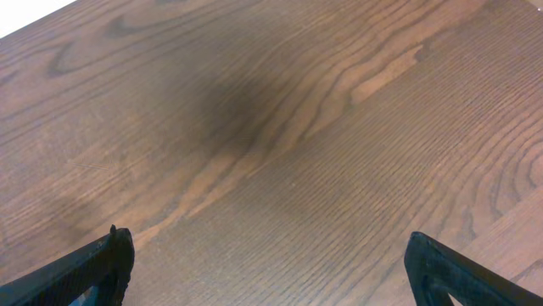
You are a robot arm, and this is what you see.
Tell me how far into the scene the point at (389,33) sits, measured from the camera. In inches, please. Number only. 13.7
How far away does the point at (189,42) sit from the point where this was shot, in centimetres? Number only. 35.2
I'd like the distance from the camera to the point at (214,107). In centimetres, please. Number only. 32.3
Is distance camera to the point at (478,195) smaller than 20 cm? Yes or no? No
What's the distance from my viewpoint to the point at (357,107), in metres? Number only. 0.317
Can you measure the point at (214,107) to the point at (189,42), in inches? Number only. 3.9
